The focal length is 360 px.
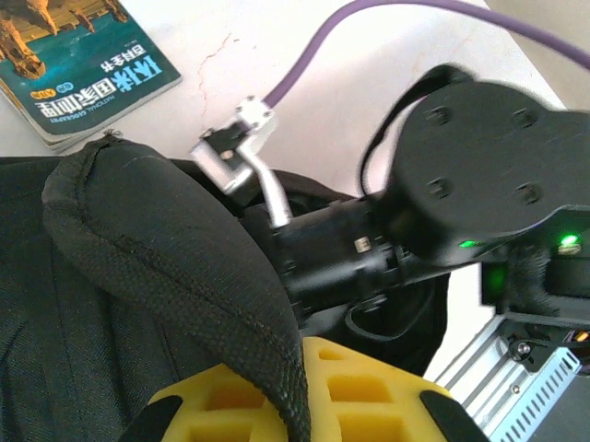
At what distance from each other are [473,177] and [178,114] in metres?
0.368

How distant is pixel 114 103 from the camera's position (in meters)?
0.389

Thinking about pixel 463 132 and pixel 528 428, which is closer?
pixel 463 132

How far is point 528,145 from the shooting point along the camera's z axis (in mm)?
119

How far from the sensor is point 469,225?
11.5 cm

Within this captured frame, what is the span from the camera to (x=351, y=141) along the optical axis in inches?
18.27

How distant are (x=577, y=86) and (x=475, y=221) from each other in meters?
0.672

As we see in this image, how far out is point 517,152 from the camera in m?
0.119

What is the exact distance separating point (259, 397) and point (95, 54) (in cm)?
44.3

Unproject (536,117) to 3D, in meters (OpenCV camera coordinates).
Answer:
(0.081, -0.034, 0.121)

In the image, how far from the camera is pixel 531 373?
45.4 cm

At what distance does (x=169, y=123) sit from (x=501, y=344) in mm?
486

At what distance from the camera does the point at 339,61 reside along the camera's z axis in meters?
0.486

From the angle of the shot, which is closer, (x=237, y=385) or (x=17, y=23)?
(x=237, y=385)

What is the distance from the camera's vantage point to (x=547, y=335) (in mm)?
461

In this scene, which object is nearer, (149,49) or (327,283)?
(327,283)

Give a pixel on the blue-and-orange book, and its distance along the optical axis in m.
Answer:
(84, 75), 0.386 m

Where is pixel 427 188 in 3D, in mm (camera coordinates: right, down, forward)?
(44, -10, 120)
